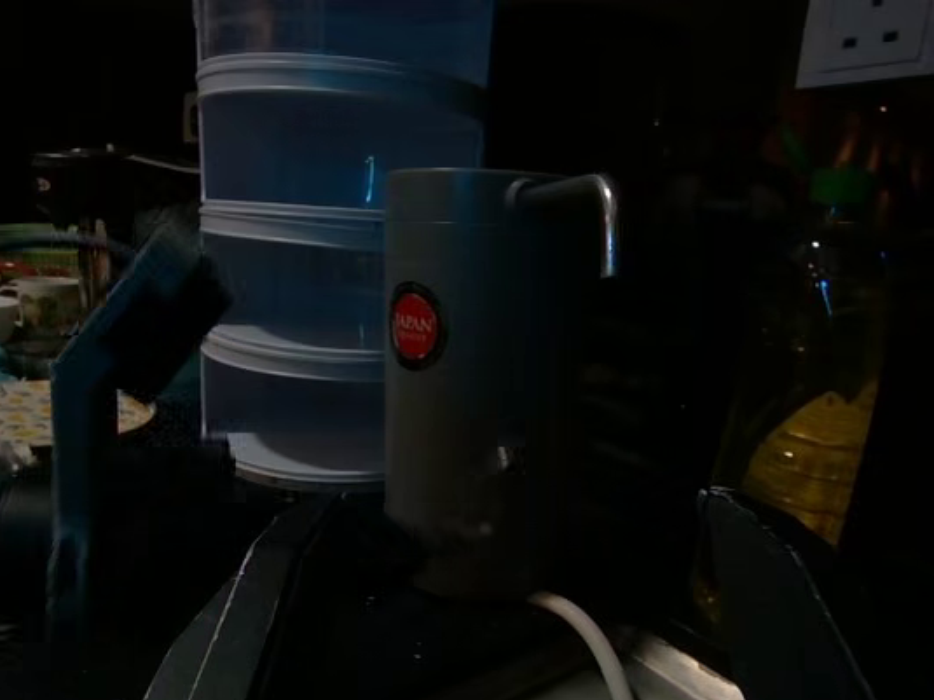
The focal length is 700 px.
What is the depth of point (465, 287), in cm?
36.5
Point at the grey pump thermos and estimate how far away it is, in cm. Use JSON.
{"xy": [470, 411], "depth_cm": 38.0}
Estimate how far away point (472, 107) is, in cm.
51.3
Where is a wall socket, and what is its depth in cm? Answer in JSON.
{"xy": [861, 41], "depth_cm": 38.4}
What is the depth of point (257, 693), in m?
0.069
